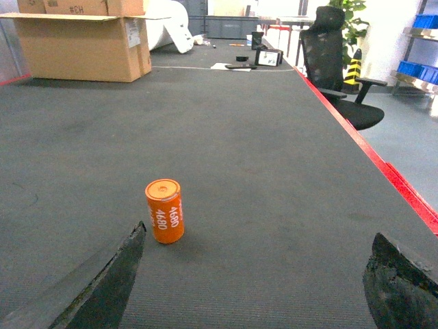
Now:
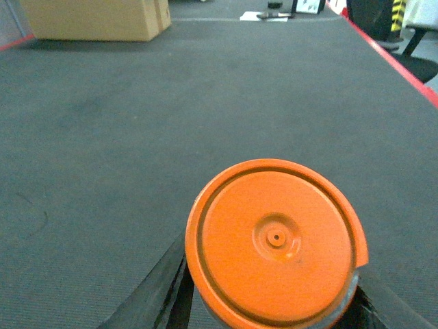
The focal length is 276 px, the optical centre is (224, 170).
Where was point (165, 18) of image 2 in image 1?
[147, 65]
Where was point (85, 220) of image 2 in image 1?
[67, 198]
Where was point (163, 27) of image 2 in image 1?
[144, 72]
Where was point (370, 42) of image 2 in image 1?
[312, 88]
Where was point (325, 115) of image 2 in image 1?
[263, 136]
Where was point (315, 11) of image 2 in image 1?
[274, 64]
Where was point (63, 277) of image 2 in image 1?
[49, 230]
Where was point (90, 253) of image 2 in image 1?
[70, 216]
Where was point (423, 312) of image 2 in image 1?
[297, 246]
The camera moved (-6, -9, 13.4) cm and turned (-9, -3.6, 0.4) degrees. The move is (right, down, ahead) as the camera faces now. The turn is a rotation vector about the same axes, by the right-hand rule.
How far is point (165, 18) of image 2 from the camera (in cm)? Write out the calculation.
Match in image 1: (147, 65)
Lens distortion: small
Without the rotation = (147, 65) rotated by (9, 3.6, -0.4) degrees = (159, 15)
Disparity in x = 159 - 165 = -6 px, too small to triangulate
Estimated depth: about 110.5 cm
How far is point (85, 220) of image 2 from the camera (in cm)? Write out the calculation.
Match in image 1: (67, 198)
Lens distortion: small
Without the rotation = (67, 198) rotated by (9, 3.6, -0.4) degrees = (90, 155)
Disparity in y = 155 - 220 = -65 px
Pixels from centre = 155 - 170 = -15 px
Depth = (focal length * move down - pixels from centre * move ahead) / disparity = (276 * (-9) - (-15) * 13.4) / (-65) = (-2484 - (-201)) / (-65) = -2283 / (-65) = 35.1 cm
